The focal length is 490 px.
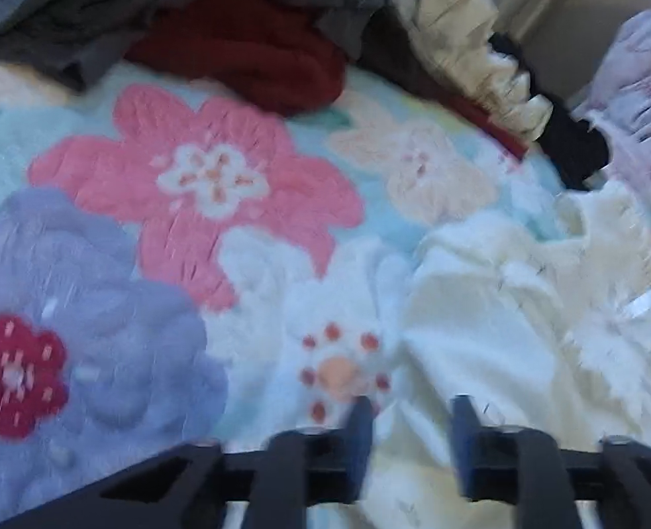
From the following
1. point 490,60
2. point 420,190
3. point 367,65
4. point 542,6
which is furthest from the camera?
point 542,6

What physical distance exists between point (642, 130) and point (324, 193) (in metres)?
0.960

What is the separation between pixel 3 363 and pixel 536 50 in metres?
1.609

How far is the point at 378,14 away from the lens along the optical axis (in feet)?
1.388

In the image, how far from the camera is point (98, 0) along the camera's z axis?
25.7 centimetres

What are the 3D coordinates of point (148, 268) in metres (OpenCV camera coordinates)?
(-0.074, 0.001, 0.198)

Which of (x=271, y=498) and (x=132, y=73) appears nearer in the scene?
(x=271, y=498)

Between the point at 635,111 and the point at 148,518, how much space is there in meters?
1.191

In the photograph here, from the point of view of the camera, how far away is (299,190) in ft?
0.904

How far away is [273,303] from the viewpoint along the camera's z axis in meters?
0.217

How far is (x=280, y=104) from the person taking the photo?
1.026ft

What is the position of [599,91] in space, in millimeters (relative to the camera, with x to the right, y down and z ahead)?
(644, -434, 1016)

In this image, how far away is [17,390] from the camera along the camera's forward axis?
14.1cm

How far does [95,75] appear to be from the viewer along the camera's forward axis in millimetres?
241

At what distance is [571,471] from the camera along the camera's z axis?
7.8 cm

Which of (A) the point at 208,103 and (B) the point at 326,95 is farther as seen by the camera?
(B) the point at 326,95

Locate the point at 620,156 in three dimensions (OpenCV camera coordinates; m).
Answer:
(0.553, -0.217, 0.812)

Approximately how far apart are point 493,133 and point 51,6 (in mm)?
439

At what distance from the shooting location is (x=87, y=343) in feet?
0.541

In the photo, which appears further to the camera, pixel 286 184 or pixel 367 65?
pixel 367 65

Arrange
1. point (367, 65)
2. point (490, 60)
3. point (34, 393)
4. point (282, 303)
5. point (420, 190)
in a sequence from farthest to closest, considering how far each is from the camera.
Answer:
1. point (490, 60)
2. point (367, 65)
3. point (420, 190)
4. point (282, 303)
5. point (34, 393)

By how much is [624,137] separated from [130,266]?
948 millimetres

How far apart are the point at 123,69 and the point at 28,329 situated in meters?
0.179
